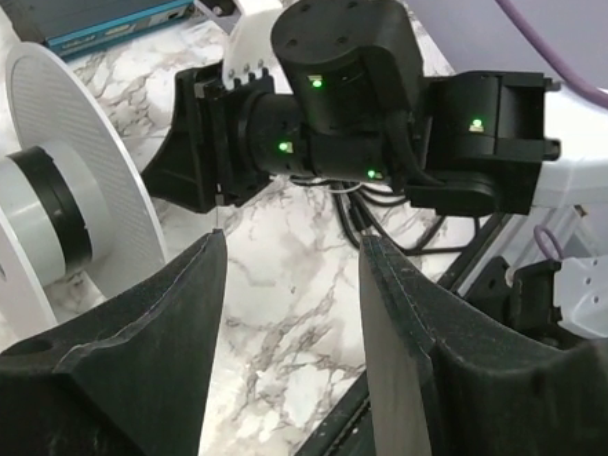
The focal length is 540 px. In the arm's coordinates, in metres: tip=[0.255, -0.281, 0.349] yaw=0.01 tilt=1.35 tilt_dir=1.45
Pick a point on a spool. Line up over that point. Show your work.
Spool: at (59, 208)
Going straight down, the gripper lands at: (89, 367)
Offset right in the picture ≈ -0.050 m
Offset up in the picture ≈ 0.069 m
Picture right, in the arm's axes = (cos(yaw), sin(yaw)) = (cos(0.01), sin(0.01)) = (1.000, 0.010)
Picture up, in the arm's axes = (-sin(yaw), cos(yaw)) = (-0.010, 1.000)
Move = offset right × picture right + offset up × picture up = -0.050 × (1.000, 0.010) + 0.069 × (-0.010, 1.000) = (-0.051, 0.069) m
Target = tip + move = (0.255, -0.281) + (-0.051, 0.069) = (0.204, -0.212) m
Length of the move = √((-0.051)² + 0.069²) = 0.086 m
Lined up before moving (within 0.02 m)? 0.086 ≥ 0.02, so no
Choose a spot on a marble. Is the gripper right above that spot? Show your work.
Marble: at (290, 354)
Going straight down, the gripper lands at: (89, 367)
Offset right in the picture ≈ 0.172 m
Offset up in the picture ≈ 0.021 m
Picture right, in the arm's axes = (cos(yaw), sin(yaw)) = (cos(0.01), sin(0.01)) = (1.000, 0.010)
Picture up, in the arm's axes = (-sin(yaw), cos(yaw)) = (-0.010, 1.000)
Move = offset right × picture right + offset up × picture up = 0.172 × (1.000, 0.010) + 0.021 × (-0.010, 1.000) = (0.172, 0.023) m
Target = tip + move = (0.255, -0.281) + (0.172, 0.023) = (0.427, -0.258) m
Length of the move = √(0.172² + 0.023²) = 0.174 m
Lined up (within 0.02 m)? 0.174 ≥ 0.02, so no
